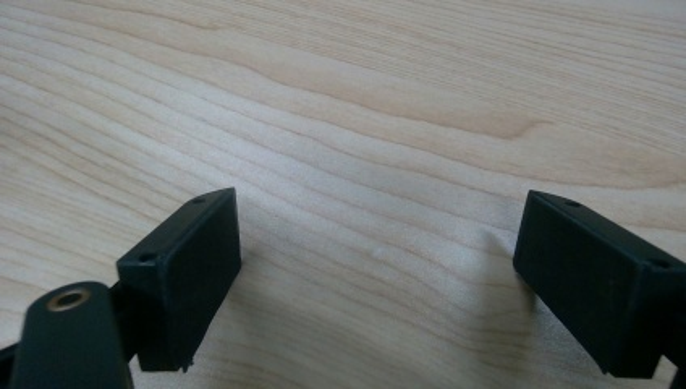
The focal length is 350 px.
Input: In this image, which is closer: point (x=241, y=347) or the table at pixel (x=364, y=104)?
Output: It looks like point (x=241, y=347) is nearer.
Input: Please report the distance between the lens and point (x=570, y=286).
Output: 2.9 inches from the camera.
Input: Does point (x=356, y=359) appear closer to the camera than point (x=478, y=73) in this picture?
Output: yes
